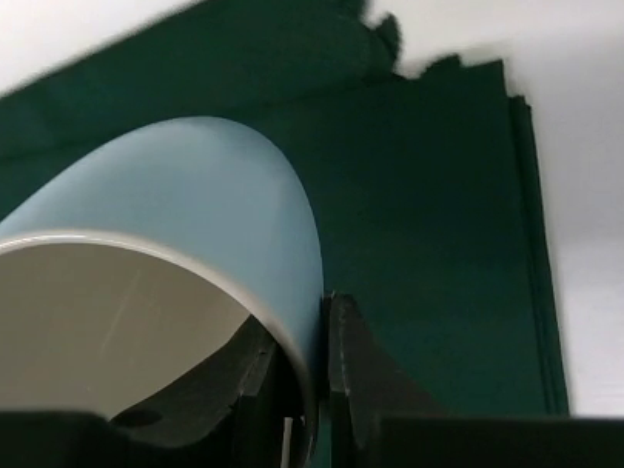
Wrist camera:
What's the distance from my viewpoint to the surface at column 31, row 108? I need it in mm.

334 millimetres.

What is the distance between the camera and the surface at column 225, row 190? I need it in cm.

12.8 centimetres.

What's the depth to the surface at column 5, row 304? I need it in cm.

13.3 centimetres.

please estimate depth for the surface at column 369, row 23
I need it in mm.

279 millimetres.

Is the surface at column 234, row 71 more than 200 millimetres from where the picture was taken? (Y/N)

Y.

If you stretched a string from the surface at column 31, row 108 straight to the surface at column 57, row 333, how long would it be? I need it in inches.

9.1 inches.

